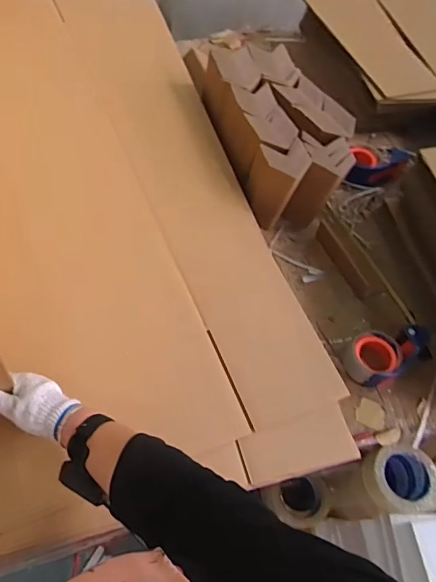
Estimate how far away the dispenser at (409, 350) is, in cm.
88.0
